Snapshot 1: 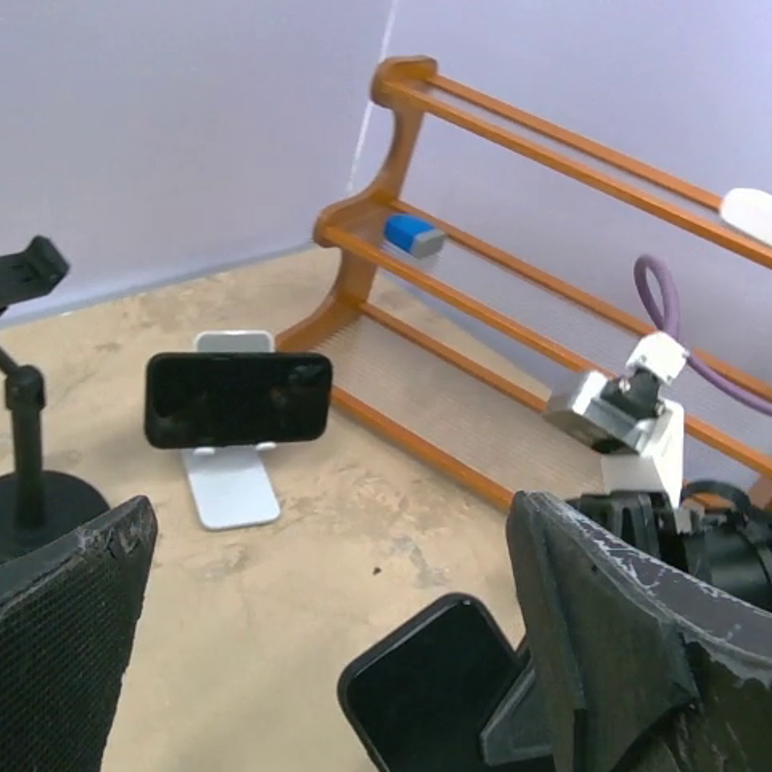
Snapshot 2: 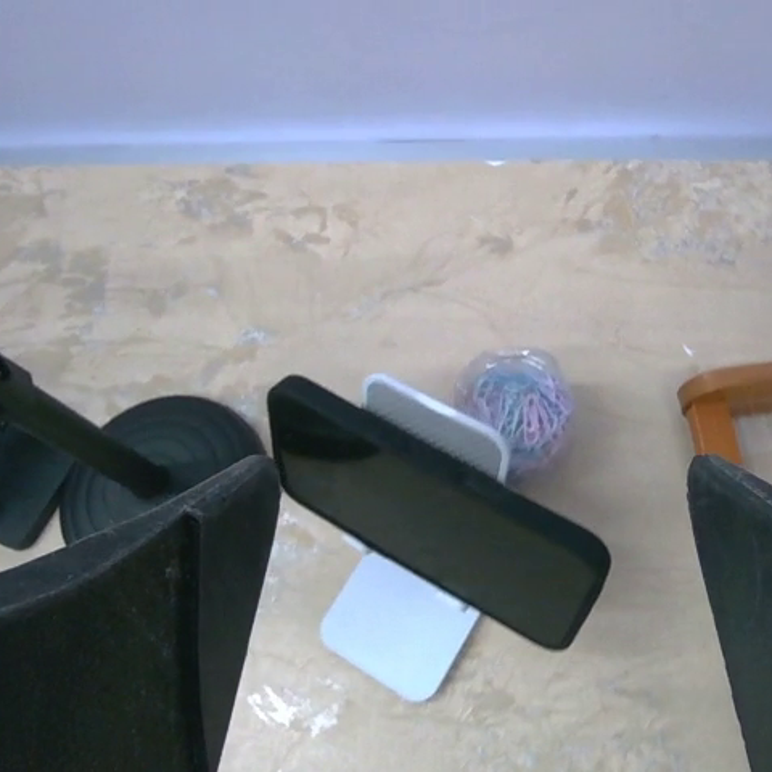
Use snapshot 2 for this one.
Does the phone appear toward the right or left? right
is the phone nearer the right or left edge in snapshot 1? left
